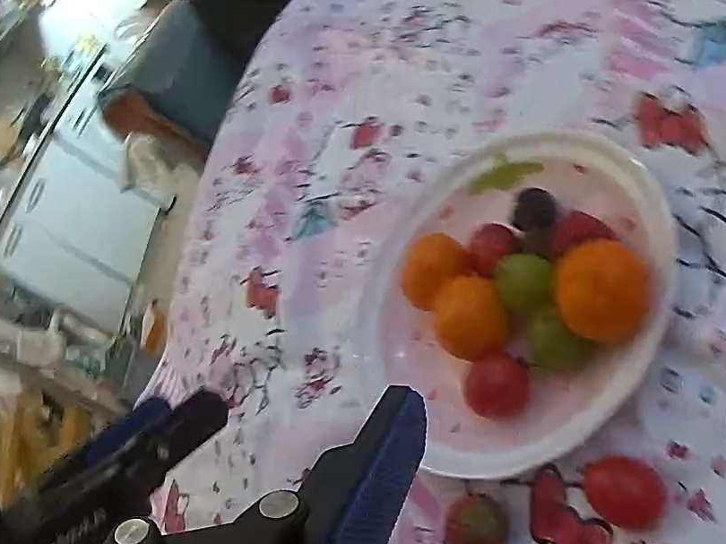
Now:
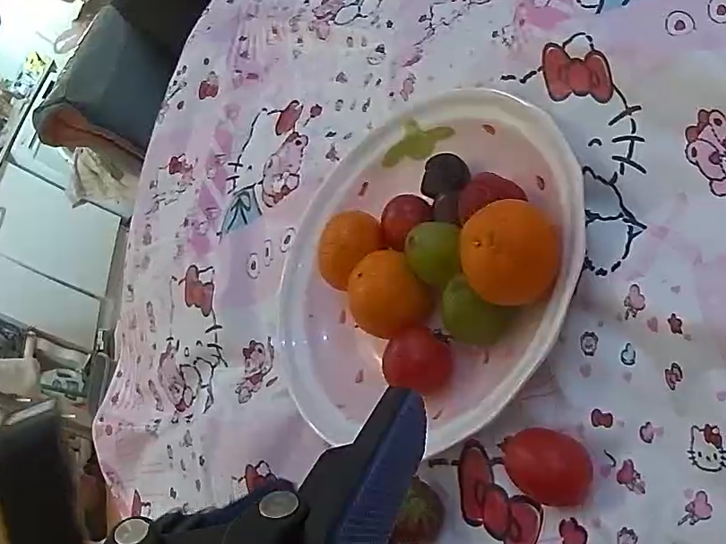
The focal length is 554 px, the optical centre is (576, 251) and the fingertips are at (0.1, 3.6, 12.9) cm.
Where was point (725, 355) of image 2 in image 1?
out of view
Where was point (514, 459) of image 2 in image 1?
[592, 484]
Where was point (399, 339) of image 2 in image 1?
[481, 362]
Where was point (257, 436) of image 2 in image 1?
[318, 441]
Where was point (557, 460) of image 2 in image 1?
[632, 486]
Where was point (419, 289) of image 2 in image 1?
[504, 316]
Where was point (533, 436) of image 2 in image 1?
[612, 463]
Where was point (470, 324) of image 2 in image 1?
[554, 354]
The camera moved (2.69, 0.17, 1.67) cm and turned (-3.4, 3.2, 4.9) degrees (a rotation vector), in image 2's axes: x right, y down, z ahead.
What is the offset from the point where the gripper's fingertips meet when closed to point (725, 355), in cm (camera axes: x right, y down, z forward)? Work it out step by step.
Match in image 1: out of view, so can't triangulate
Depth by eye: about 18.7 cm
Right of the camera: about 5.2 cm
Down from the camera: about 3.6 cm
From the fingertips = (right, down, depth) - fingertips = (5.2, 3.6, 18.7) - (0.1, 3.6, 12.9) = (5.1, 0.0, 5.8) cm
Between the fingers? no
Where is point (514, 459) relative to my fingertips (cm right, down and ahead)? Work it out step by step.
Match in image 1: (592, 484)
Lens distortion: too large to triangulate
Depth by eye: about 20.1 cm
Right of the camera: about -2.3 cm
Down from the camera: about 8.0 cm
From the fingertips = (right, down, depth) - fingertips = (-2.3, 8.0, 20.1) - (0.1, 3.6, 12.9) = (-2.4, 4.4, 7.2) cm
Between the fingers? no
